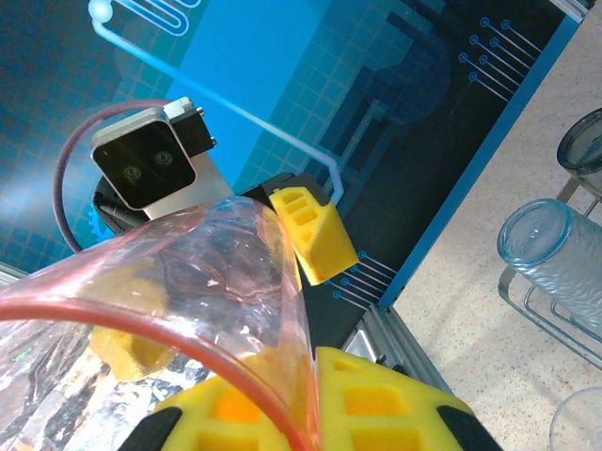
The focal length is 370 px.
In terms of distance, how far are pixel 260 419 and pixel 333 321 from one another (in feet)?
2.701

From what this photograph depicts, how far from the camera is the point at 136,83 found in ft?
2.242

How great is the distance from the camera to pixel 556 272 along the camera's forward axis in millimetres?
298

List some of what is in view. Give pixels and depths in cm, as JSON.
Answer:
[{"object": "blue cup", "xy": [555, 254], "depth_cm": 28.9}, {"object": "grey cup", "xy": [583, 141], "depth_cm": 31.9}]

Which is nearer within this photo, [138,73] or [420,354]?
[420,354]

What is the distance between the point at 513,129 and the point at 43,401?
2.571ft

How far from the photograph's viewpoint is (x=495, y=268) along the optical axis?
1.839ft

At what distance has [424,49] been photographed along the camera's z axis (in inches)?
28.12

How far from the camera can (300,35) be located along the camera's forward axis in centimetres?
68.8

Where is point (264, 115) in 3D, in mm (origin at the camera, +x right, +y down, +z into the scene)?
(-74, -224, 721)

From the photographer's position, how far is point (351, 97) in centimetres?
72.6

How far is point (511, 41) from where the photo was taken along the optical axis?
72.4 centimetres

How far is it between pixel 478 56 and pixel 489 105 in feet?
0.327

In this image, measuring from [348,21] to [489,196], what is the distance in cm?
41.8

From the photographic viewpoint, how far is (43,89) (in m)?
0.673

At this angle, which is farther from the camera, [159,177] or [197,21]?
[197,21]

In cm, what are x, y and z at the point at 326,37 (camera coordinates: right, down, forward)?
(4.6, -36.4, 69.3)

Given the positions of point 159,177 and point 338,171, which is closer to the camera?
point 159,177
